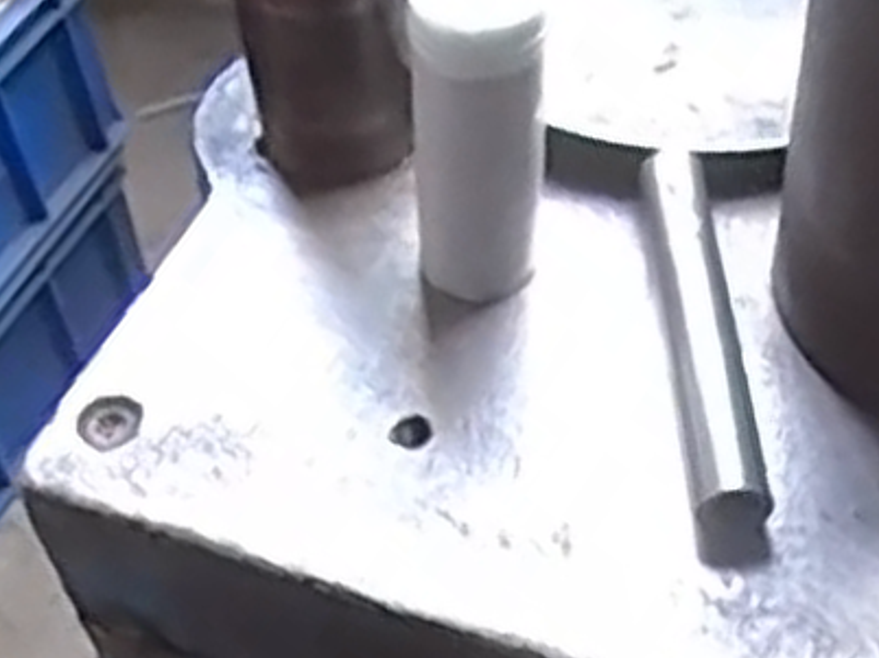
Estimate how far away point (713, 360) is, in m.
0.532
